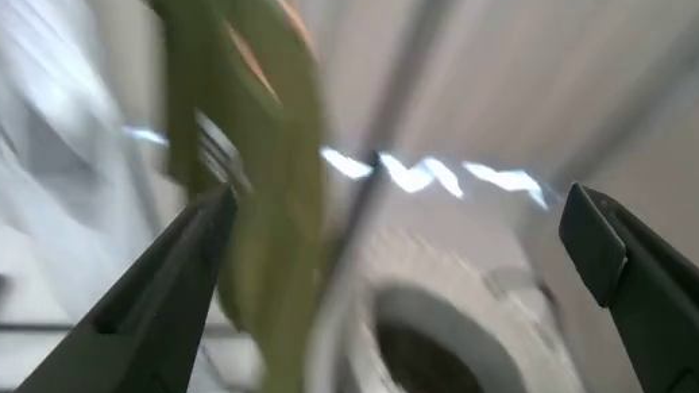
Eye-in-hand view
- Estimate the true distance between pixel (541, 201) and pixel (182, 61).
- Estimated: 1.647 meters.
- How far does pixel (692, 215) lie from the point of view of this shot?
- Looks like 1.097 meters.
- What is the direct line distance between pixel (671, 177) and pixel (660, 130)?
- I get 0.151 meters.
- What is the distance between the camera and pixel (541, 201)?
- Approximately 1.749 meters.
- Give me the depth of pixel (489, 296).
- 0.871 meters.
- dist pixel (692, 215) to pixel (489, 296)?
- Approximately 0.682 meters.
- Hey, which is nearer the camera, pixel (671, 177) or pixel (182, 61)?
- Pixel (182, 61) is closer.
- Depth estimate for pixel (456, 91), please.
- Maybe 1.321 meters.
